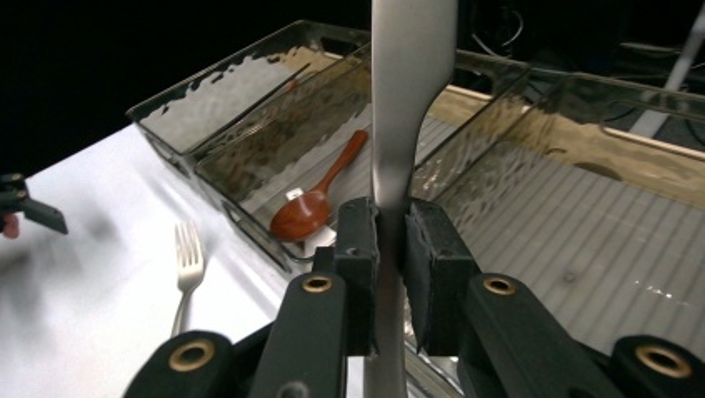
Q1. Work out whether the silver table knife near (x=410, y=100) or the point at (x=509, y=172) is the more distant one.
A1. I think the point at (x=509, y=172).

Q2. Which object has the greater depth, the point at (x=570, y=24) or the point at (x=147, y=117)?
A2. The point at (x=570, y=24), I'd say.

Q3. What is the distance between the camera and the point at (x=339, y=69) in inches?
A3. It's roughly 15.2 inches from the lens.

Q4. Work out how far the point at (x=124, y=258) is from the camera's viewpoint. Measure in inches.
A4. It's roughly 13.6 inches from the lens.

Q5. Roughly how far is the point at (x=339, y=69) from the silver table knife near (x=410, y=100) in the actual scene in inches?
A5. About 12.6 inches.

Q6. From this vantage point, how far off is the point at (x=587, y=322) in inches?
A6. 8.8 inches, roughly.

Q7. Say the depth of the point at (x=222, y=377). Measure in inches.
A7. It's about 2.0 inches away.

